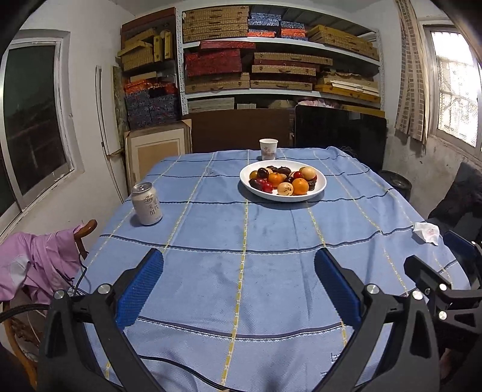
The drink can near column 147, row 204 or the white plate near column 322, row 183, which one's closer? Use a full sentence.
Checking the white plate near column 322, row 183 against the drink can near column 147, row 204, the one with less depth is the drink can.
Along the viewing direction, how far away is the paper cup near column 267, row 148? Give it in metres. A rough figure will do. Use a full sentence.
The camera is separated from the paper cup near column 267, row 148 by 0.69 metres.
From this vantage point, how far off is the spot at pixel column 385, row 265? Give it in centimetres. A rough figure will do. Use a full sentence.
The distance from the camera to the spot at pixel column 385, row 265 is 25 centimetres.
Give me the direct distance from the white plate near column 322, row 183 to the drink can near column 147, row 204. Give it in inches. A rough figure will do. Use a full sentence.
The direct distance between the white plate near column 322, row 183 and the drink can near column 147, row 204 works out to 18 inches.
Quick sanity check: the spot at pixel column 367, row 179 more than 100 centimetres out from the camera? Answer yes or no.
No.
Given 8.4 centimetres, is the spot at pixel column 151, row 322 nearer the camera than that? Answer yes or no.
No.
